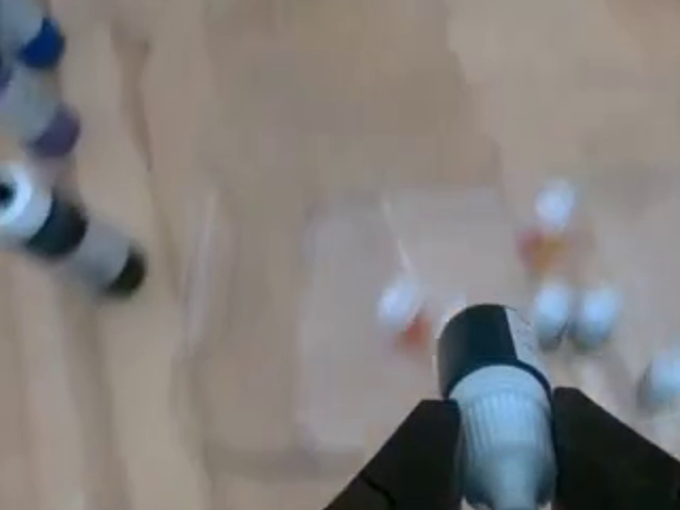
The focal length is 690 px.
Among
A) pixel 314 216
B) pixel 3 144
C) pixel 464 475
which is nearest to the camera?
pixel 464 475

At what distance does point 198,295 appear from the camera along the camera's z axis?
38.5cm

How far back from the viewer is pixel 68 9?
0.49m

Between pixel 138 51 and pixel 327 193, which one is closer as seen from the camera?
pixel 327 193

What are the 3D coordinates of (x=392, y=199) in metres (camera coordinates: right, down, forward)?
(0.031, -0.030, 0.382)

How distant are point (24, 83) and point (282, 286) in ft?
0.58

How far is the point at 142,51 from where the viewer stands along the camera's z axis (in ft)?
1.51

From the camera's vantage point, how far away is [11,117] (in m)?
0.40

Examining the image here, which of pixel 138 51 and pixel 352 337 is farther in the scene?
pixel 138 51

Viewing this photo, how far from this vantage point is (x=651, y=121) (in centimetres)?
36.1

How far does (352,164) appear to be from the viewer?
39.4cm

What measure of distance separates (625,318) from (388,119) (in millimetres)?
175

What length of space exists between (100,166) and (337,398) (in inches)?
8.15

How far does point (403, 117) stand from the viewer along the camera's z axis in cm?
39.8

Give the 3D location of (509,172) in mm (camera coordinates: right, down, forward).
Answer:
(94, -46, 371)

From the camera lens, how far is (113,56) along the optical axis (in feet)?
1.53

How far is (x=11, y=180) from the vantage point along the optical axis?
12.45 inches

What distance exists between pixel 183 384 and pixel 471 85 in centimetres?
23.1

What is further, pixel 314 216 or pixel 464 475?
pixel 314 216

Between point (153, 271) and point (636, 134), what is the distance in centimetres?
27.8

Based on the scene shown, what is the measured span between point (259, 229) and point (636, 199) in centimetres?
20.7

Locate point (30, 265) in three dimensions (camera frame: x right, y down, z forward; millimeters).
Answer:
(-175, 7, 418)

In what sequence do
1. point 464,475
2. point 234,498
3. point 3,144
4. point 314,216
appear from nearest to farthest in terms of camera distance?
point 464,475 < point 234,498 < point 314,216 < point 3,144
